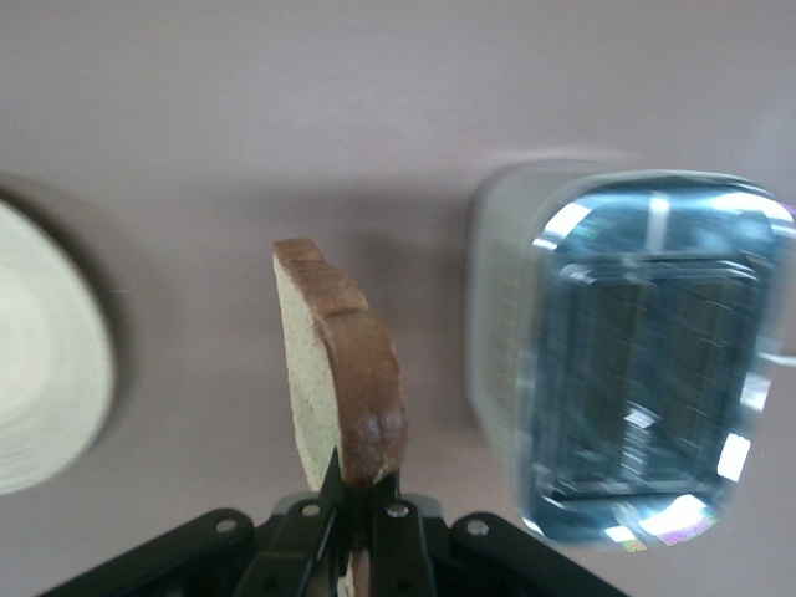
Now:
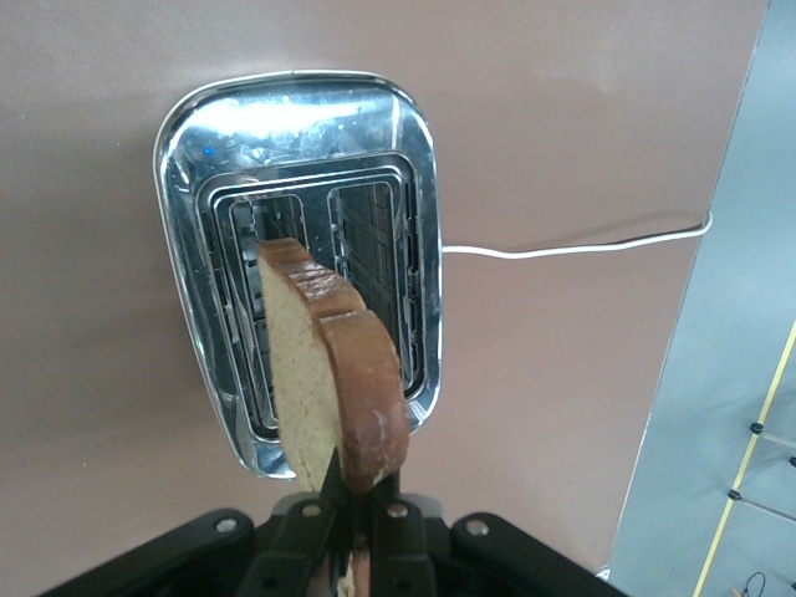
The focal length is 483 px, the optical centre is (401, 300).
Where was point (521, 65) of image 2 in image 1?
out of view
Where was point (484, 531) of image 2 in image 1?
on the gripper
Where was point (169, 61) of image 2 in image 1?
[492, 144]
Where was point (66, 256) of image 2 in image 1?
[369, 296]
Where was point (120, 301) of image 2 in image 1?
[397, 341]
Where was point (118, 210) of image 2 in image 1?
[418, 264]
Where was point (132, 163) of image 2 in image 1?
[440, 226]
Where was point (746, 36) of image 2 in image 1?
out of view
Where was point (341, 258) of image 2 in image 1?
[663, 345]
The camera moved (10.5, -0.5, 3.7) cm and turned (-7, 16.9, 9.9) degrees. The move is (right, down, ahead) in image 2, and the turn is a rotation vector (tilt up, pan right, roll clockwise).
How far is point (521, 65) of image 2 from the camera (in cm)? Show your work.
Same point in image 1: out of view, so can't triangulate
Estimated depth ≈ 47.5 cm
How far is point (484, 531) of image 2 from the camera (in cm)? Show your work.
Same point in image 1: it moves with the camera, so can't triangulate
Estimated depth ≈ 10.7 cm
